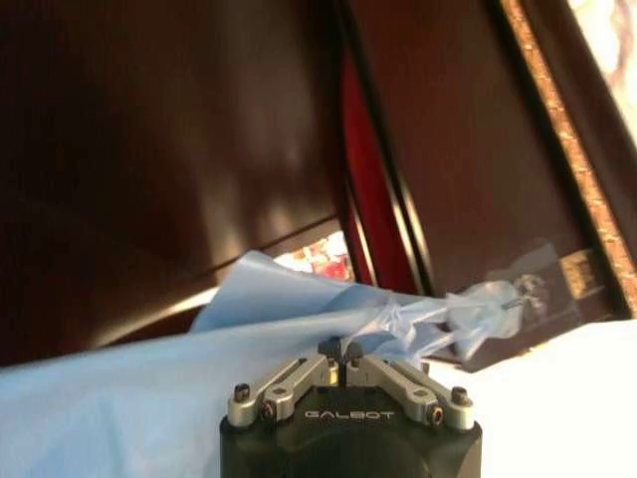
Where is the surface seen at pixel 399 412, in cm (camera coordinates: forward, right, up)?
(13.2, 3.1, -5.2)

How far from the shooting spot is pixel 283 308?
0.219 metres

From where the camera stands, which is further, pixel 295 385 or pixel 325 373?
pixel 325 373

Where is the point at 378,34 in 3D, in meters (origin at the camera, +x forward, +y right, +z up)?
(0.340, 0.058, 0.164)

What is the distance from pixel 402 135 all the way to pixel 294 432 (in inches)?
10.24

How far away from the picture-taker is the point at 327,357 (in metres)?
0.180

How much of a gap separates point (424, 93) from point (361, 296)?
0.643 feet

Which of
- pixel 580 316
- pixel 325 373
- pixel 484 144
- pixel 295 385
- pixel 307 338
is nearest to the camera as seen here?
pixel 295 385

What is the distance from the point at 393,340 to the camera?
0.665 feet

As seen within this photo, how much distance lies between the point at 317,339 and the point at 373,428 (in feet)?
0.279

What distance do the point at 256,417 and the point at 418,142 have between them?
26.2cm

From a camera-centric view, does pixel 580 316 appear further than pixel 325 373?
Yes

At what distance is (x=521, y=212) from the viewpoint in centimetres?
30.4

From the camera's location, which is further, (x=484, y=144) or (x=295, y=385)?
(x=484, y=144)

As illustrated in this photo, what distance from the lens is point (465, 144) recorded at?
0.322 meters

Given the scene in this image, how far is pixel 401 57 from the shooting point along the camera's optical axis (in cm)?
33.7

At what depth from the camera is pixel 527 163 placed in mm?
312

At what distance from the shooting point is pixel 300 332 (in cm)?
19.8

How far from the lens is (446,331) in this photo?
237 millimetres

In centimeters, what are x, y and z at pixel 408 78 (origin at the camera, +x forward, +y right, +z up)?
(33.4, 8.8, 12.7)

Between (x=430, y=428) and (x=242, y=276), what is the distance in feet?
0.446

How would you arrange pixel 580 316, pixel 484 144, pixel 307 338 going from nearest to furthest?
1. pixel 307 338
2. pixel 580 316
3. pixel 484 144

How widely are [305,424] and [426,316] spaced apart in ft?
0.392
